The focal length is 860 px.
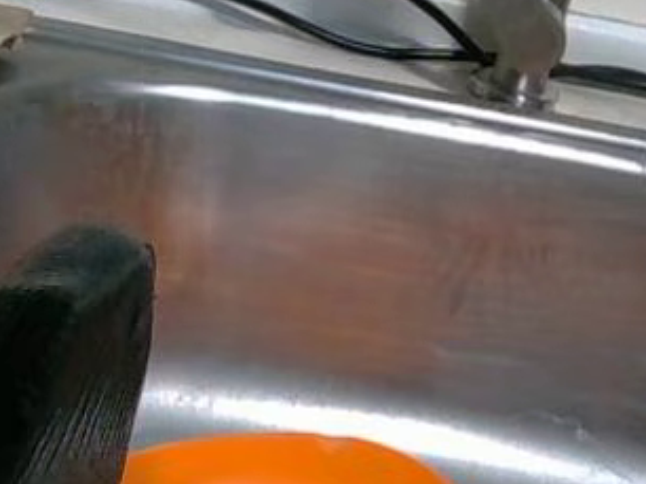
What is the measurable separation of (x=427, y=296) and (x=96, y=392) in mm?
342

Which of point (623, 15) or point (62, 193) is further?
point (623, 15)

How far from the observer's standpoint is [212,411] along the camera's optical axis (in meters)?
0.41

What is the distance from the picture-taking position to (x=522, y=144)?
1.266ft

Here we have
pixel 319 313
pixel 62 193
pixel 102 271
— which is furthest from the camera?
pixel 319 313

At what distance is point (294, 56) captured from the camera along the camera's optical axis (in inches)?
16.40

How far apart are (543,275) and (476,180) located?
6.1cm

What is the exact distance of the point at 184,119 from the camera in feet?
1.21

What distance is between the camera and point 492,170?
1.274 ft

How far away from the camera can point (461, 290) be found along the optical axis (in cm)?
41.3

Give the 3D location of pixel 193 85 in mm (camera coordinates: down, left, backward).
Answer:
(-69, 57, -367)

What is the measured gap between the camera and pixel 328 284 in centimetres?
40.9

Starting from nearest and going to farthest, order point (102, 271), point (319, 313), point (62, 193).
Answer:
point (102, 271) → point (62, 193) → point (319, 313)

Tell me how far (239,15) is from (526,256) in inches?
7.79

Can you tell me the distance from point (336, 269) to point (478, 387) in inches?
3.92

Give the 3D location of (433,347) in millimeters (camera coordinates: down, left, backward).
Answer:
(53, -56, -426)

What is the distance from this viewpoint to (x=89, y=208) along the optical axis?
0.36 meters

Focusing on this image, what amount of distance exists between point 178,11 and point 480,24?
161 mm

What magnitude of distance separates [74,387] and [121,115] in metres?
0.30

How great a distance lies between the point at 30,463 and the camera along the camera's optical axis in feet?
0.21

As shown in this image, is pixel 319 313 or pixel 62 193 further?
pixel 319 313

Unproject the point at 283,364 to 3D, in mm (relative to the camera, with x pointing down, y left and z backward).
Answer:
(60, 19, -421)
